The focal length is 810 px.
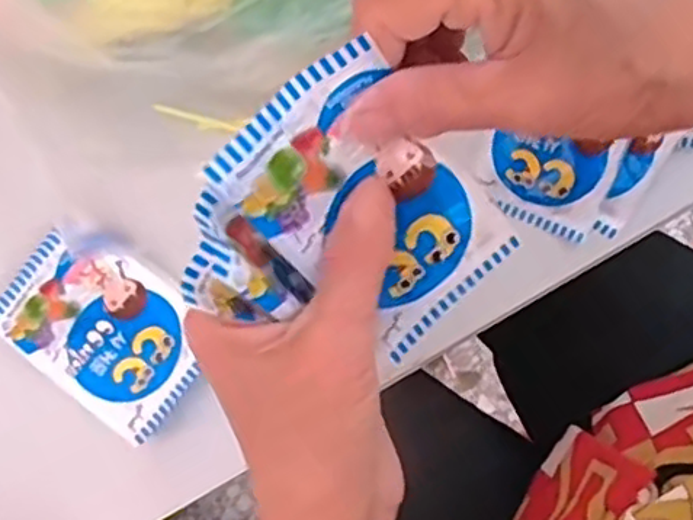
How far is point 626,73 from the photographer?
22.6cm

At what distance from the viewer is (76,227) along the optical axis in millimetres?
416

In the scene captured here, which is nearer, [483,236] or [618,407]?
[483,236]

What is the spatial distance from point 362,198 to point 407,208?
0.023 metres

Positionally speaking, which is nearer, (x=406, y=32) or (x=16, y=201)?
(x=406, y=32)

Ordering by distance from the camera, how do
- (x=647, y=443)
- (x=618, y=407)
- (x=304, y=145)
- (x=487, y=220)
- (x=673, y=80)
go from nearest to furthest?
1. (x=673, y=80)
2. (x=304, y=145)
3. (x=487, y=220)
4. (x=647, y=443)
5. (x=618, y=407)

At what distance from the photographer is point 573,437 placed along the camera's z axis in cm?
44.9

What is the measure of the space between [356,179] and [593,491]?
220mm

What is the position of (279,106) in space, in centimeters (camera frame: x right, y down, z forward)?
(-2.0, -4.6, 24.6)

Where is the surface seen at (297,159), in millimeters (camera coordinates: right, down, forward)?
(-15, -32, 256)

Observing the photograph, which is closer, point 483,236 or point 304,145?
point 304,145

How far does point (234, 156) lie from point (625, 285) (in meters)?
0.370

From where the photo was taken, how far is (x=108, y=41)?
38.2cm

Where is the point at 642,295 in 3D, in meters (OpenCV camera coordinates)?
(0.198, 0.024, 0.535)

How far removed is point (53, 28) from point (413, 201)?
206mm

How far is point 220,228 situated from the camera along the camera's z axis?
0.835 ft

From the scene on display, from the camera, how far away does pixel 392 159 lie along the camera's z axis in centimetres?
27.3

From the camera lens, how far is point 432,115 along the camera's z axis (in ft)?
0.815

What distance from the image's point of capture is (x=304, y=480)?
25.1 centimetres

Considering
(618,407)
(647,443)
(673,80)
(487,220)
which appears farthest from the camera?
(618,407)

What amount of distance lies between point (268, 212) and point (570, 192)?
0.636 feet

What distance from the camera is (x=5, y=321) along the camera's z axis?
41.0 cm

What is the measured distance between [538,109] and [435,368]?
0.850 m
